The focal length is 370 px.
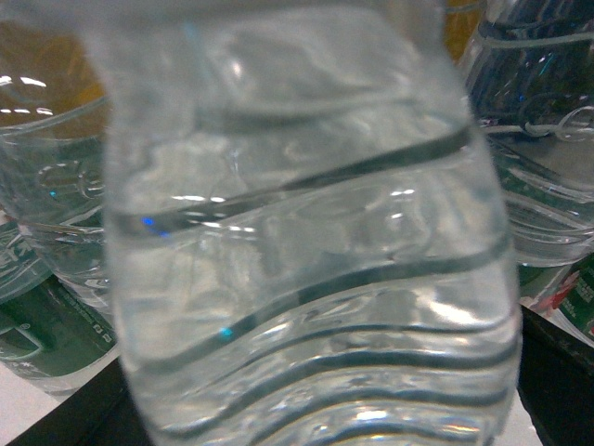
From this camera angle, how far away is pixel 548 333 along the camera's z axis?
7.9 centimetres

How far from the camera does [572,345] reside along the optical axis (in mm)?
75

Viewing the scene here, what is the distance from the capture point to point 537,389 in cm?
7.7

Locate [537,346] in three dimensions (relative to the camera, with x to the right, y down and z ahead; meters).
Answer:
(0.050, 0.025, 0.079)

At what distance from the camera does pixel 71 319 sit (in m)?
0.14

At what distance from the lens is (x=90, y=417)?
6.5cm

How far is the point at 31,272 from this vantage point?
0.12m

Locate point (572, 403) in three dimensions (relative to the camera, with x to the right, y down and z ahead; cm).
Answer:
(5.1, 3.3, 6.9)

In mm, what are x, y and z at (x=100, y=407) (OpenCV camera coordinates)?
(-37, 32, 67)

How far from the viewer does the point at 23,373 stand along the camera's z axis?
6.14 inches

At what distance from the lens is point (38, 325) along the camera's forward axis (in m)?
0.14

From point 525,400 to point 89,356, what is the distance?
0.530 ft

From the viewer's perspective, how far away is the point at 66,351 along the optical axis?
5.92 inches
